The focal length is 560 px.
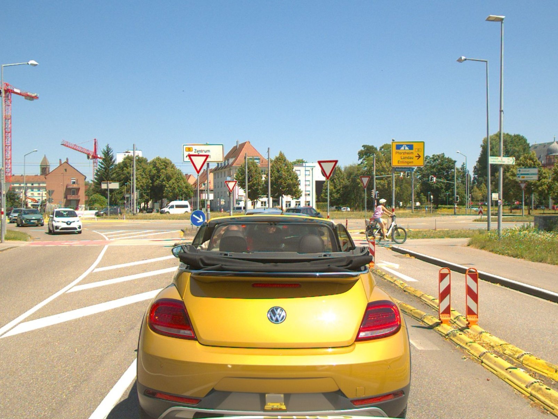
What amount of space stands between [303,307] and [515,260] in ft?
43.9

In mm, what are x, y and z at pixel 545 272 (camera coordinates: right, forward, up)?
(5875, 12442, -1328)

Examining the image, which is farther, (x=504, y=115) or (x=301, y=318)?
(x=504, y=115)

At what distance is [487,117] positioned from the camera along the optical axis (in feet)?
108

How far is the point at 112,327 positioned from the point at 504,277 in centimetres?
848

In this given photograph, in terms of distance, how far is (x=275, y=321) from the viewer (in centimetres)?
327

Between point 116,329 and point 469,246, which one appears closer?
point 116,329

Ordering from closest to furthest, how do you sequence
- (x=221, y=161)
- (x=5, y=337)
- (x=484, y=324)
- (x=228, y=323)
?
(x=228, y=323) < (x=5, y=337) < (x=484, y=324) < (x=221, y=161)

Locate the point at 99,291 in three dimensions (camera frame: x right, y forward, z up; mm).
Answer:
(-3344, 10466, -1454)

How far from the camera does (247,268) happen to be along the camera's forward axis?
143 inches

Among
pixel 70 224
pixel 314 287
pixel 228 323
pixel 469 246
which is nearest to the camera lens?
pixel 228 323

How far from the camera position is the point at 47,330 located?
23.7ft

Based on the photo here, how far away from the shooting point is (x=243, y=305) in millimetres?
3368

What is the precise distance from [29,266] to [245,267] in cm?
1425

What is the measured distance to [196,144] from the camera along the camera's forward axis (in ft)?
83.1

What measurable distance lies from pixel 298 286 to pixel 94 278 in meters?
10.0

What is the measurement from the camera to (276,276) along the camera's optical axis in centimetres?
337

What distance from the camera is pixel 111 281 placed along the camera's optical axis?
11.9m

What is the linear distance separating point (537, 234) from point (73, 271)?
16.6 metres

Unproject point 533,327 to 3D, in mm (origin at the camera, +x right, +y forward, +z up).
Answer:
(3342, 7427, -1481)

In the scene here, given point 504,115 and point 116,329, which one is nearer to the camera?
point 116,329

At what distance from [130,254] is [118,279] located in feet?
21.6

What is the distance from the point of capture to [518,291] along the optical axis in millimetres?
10763
